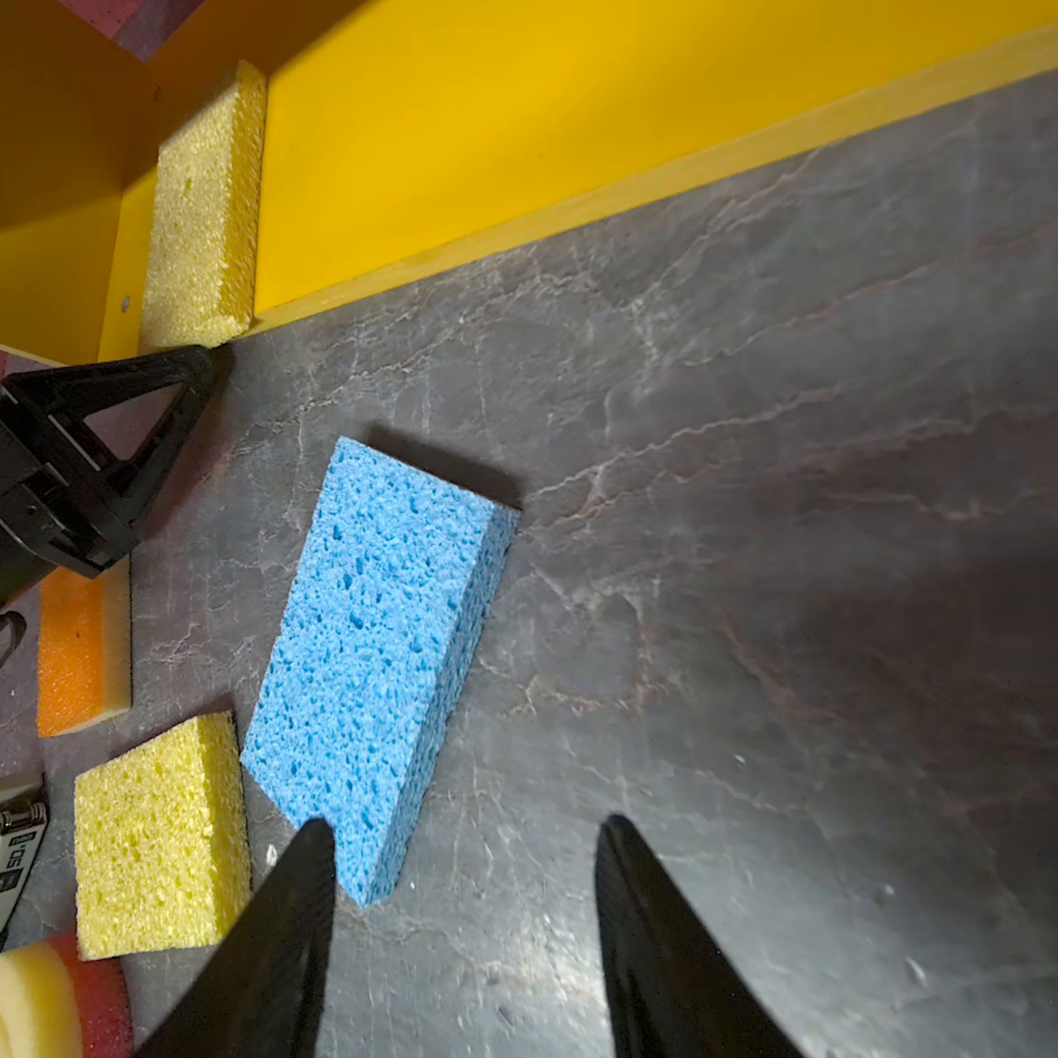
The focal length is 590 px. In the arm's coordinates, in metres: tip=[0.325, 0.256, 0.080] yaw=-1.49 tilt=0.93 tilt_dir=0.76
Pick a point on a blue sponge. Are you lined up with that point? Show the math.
Blue sponge: pixel (379, 659)
Spot straight below the gripper: (634, 788)
Error right in the picture: about -0.075 m
Error up in the picture: about 0.028 m
Picture right, in the arm's axes = (cos(yaw), sin(yaw)) = (cos(-1.49), sin(-1.49)) = (0.081, -0.997)
Picture up, in the arm's axes = (-sin(yaw), cos(yaw)) = (0.997, 0.081)
Move = error right * picture right + error up * picture up = -0.075 * (0.081, -0.997) + 0.028 * (0.997, 0.081) = (0.022, 0.077) m
Goal = tip + move = (0.325, 0.256) + (0.022, 0.077) = (0.347, 0.333) m
Length of the move = sqrt(0.022^2 + 0.077^2) = 0.080 m
Lined up (within 0.02 m)? 0.080 >= 0.02, so no
